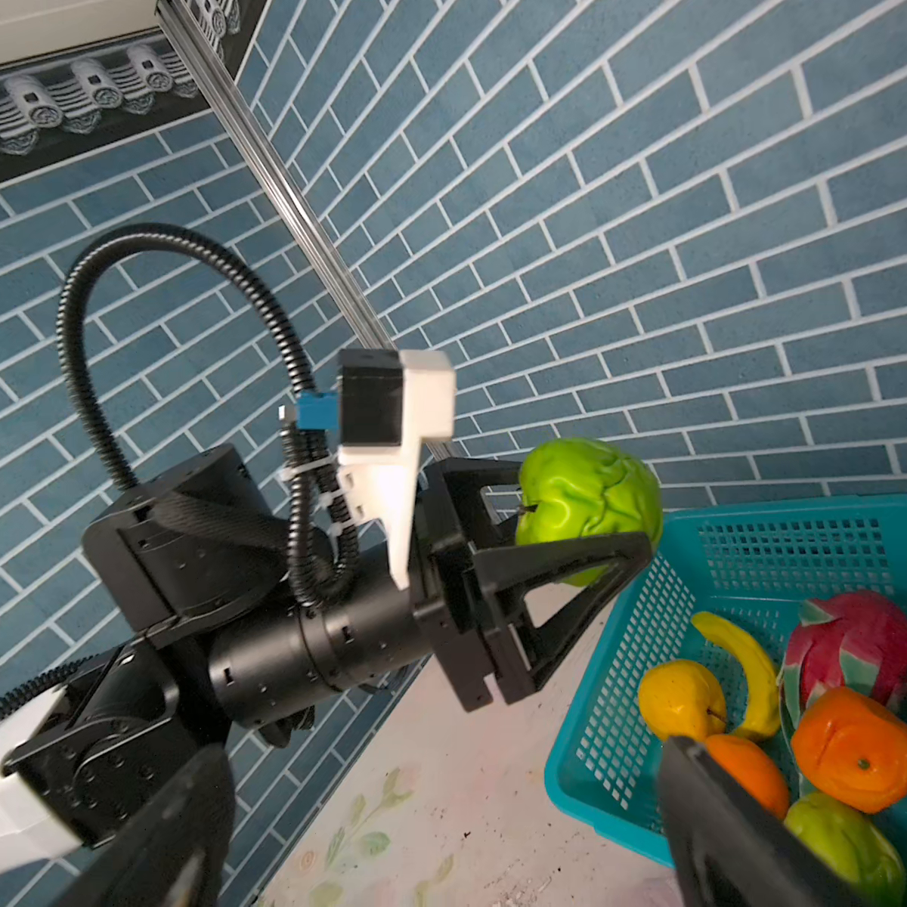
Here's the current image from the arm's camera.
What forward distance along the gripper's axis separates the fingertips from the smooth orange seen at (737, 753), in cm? 22.0 cm along the approach axis.
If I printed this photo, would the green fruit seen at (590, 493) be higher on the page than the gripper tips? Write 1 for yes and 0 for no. 1.
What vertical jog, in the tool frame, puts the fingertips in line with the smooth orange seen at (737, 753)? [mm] Shift 300 mm down.
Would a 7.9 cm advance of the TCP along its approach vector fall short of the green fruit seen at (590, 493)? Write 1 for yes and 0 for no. 1
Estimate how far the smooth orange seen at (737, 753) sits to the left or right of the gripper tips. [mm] Approximately 253 mm right.
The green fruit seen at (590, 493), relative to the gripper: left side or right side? Right, as far as I can tell.
